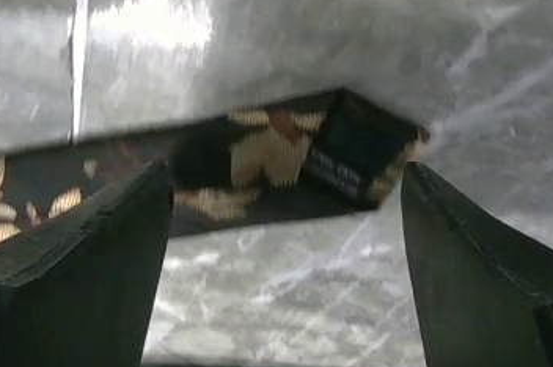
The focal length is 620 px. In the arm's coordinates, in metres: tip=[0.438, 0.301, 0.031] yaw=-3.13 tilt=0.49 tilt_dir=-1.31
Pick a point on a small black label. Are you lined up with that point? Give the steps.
Small black label: at (344, 151)
Going straight down, the gripper lands at: (287, 166)
Error right in the image ≈ 0.014 m
Error up in the image ≈ 0.005 m
Image right, in the arm's axes = (cos(yaw), sin(yaw)) = (cos(-3.13), sin(-3.13)) = (-1.000, -0.012)
Image up, in the arm's axes = (-sin(yaw), cos(yaw)) = (0.012, -1.000)
Move = error right * image right + error up * image up = 0.014 * (-1.000, -0.012) + 0.005 * (0.012, -1.000) = (-0.014, -0.005) m
Goal = tip + move = (0.438, 0.301) + (-0.014, -0.005) = (0.424, 0.296) m
Distance to move = sqrt((-0.014)^2 + (-0.005)^2) = 0.015 m
Lined up (within 0.02 m)? 0.015 < 0.02, so yes
